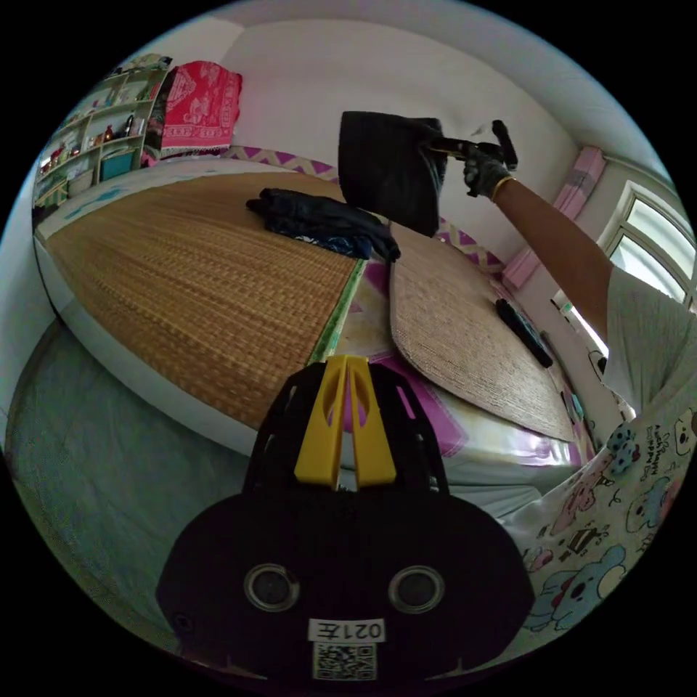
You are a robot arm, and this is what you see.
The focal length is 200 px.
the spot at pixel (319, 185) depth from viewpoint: 124 centimetres
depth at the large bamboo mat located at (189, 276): 26 centimetres
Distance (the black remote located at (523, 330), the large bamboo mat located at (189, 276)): 120 centimetres
